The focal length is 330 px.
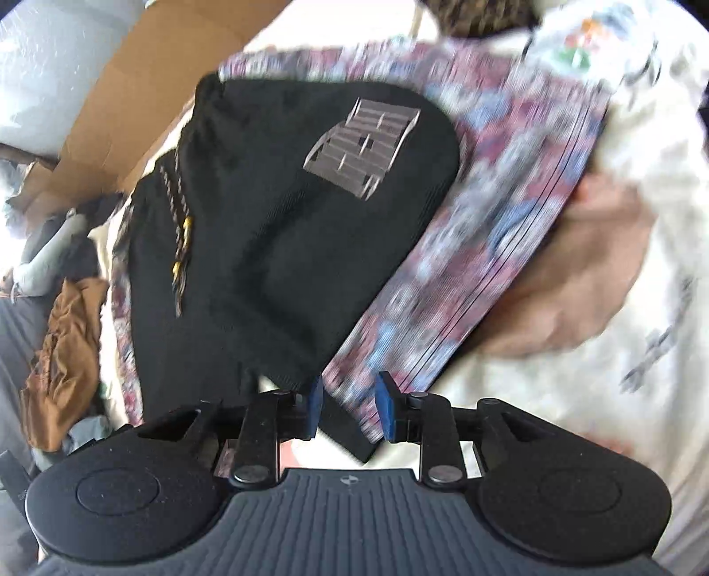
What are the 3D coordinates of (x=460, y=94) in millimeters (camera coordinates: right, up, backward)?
(87, 165, -216)

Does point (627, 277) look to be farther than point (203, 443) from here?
Yes

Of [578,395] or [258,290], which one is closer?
[578,395]

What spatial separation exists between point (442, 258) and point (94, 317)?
0.665 m

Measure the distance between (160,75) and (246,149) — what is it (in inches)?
15.53

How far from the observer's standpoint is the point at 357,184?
10.01 inches

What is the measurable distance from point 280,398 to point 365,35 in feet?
1.274

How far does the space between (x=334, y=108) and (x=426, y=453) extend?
0.311 meters

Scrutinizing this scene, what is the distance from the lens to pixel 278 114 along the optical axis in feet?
1.056

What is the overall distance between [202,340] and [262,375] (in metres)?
0.121

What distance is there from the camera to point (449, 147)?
8.56 inches

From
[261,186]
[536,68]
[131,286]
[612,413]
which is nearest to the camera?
[612,413]

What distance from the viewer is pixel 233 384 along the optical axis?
315 mm

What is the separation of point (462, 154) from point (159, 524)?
0.253 m

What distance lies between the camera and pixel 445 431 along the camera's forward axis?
2.86 inches

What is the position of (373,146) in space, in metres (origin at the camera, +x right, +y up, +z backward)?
(0.018, 0.128, -0.252)

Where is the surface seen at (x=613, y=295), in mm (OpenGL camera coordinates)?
(168, 3, -162)

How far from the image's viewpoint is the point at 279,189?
11.84 inches

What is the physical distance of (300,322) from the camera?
259mm

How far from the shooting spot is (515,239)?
0.182 meters

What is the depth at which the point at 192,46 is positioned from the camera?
42.3 centimetres

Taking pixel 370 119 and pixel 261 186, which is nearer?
pixel 370 119

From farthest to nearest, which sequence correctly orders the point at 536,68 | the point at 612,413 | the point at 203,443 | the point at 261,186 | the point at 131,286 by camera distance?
the point at 131,286, the point at 261,186, the point at 536,68, the point at 612,413, the point at 203,443
